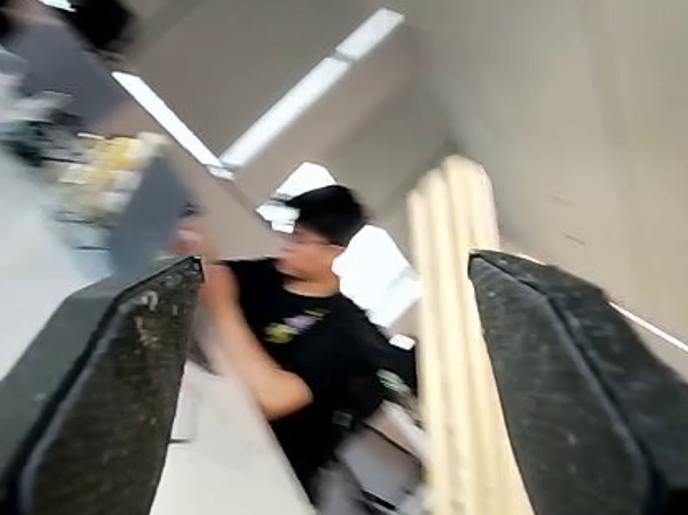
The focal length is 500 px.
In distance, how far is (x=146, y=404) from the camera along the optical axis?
75 millimetres

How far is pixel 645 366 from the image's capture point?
61mm

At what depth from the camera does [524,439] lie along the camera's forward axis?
0.080m

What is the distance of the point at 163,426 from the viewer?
82 millimetres

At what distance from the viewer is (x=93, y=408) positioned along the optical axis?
6.0 cm

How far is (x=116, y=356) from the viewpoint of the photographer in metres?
0.066

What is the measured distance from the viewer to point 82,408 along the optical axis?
5.8 centimetres

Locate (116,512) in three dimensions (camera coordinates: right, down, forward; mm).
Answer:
(-30, 33, 66)

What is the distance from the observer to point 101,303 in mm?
70

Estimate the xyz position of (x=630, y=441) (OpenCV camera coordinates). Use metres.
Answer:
(0.030, 0.019, 0.055)

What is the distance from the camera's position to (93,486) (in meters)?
0.060

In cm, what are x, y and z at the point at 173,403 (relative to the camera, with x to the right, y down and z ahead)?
(-2.9, 2.5, 8.7)
